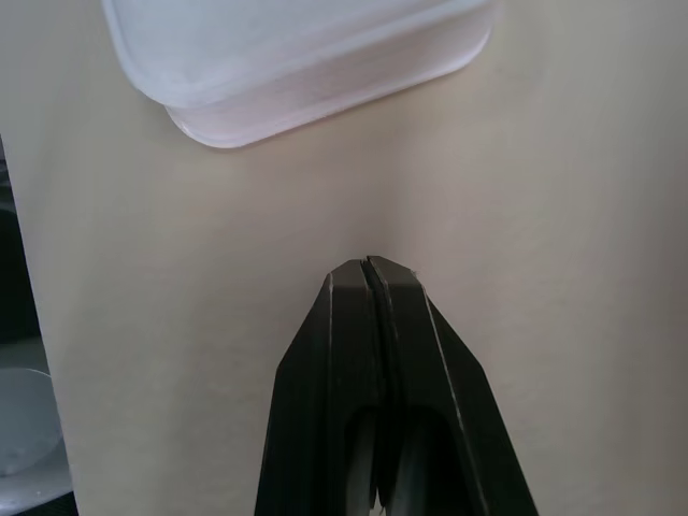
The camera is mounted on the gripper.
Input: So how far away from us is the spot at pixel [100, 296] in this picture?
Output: 0.111 metres
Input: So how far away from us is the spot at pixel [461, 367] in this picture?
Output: 0.062 metres
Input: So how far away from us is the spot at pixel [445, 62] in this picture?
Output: 0.111 metres
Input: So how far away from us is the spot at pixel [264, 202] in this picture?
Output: 0.111 metres
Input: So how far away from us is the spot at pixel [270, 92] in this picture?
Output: 0.107 metres
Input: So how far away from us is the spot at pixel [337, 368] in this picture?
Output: 0.059 metres
